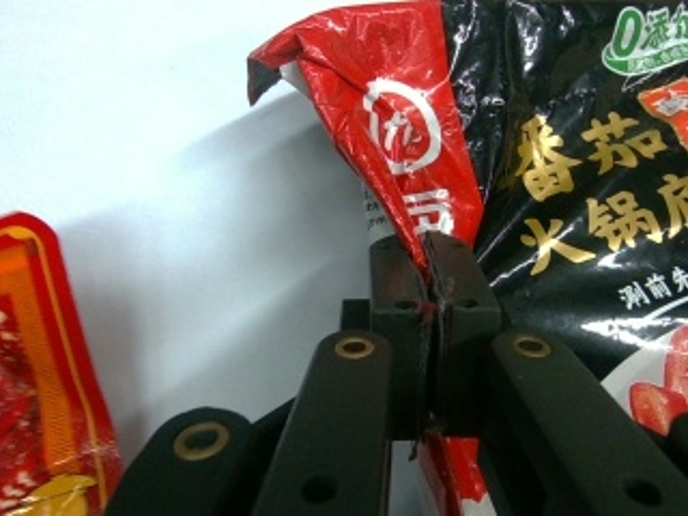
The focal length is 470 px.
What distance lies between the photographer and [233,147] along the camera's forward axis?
0.488ft

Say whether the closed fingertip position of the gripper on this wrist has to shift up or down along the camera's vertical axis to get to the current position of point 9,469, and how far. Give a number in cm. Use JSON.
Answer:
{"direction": "down", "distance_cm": 3.5}

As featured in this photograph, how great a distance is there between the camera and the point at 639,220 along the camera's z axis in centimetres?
9.9

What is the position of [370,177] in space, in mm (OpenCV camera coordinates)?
(5, -16, 91)

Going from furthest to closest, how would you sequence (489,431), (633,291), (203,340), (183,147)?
(183,147), (203,340), (633,291), (489,431)

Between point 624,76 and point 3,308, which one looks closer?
point 3,308

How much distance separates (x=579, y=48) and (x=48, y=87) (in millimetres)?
161

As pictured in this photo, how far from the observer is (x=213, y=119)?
153 mm

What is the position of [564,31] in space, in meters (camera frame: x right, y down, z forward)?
(0.060, -0.061, 0.122)

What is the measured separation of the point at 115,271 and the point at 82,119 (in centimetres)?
5.4

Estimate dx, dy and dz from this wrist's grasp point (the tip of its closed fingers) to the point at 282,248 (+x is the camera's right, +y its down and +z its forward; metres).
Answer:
(-0.034, -0.010, 0.023)

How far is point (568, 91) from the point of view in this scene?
120 mm

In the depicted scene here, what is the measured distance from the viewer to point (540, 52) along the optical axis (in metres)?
0.119

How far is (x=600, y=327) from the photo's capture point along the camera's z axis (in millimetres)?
92

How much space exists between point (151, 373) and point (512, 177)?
0.331ft

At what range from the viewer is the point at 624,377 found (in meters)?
0.089

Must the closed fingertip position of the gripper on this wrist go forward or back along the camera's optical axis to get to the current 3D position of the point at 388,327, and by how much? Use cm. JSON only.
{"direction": "back", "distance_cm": 3.6}

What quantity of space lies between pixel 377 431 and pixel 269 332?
7.4 cm

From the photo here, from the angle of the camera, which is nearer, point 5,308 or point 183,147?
point 5,308

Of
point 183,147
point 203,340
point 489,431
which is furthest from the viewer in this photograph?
point 183,147

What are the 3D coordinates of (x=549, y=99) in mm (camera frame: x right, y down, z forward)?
(54, -41, 118)

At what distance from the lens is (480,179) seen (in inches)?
4.01

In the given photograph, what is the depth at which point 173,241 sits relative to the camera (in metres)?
0.134

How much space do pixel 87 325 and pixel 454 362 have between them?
97 mm

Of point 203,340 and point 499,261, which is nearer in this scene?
point 499,261

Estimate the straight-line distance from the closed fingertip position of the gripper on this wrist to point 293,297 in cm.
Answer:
3.5

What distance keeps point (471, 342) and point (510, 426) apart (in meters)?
0.014
